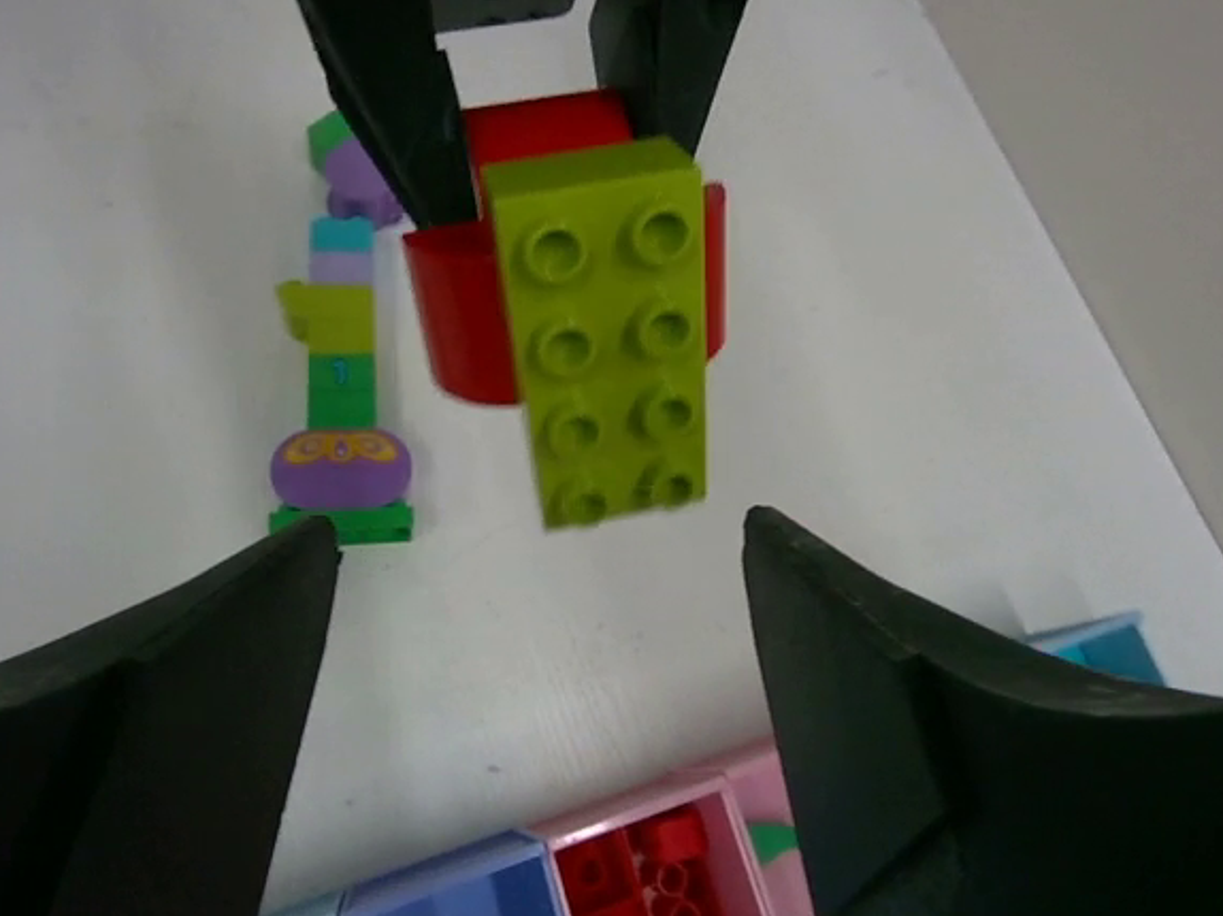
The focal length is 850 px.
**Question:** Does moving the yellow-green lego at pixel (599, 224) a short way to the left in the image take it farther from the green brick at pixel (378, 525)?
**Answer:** no

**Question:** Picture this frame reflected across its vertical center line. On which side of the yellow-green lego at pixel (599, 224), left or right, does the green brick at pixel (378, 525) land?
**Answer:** right

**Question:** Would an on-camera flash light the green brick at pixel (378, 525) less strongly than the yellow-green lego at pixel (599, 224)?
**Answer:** yes

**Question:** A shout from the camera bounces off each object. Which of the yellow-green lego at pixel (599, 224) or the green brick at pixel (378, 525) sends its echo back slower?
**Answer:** the green brick

